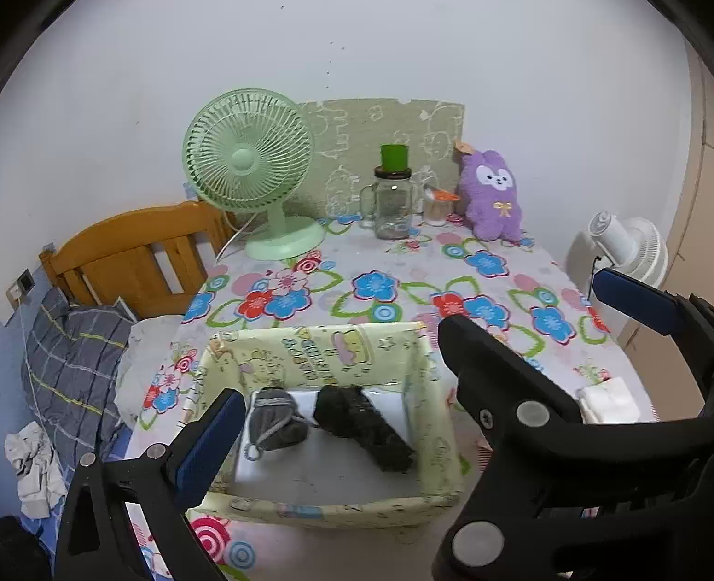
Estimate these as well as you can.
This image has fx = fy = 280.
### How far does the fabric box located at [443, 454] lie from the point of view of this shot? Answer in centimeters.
It's 15.0 cm away.

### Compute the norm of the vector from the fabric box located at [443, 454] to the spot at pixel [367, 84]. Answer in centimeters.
Around 64.5 cm, point to point.

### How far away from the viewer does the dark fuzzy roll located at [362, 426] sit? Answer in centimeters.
Around 21.5 cm.

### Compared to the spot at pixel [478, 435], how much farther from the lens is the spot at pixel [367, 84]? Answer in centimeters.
24.8 cm, approximately.

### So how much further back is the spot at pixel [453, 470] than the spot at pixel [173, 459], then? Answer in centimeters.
Something like 7.8 cm.

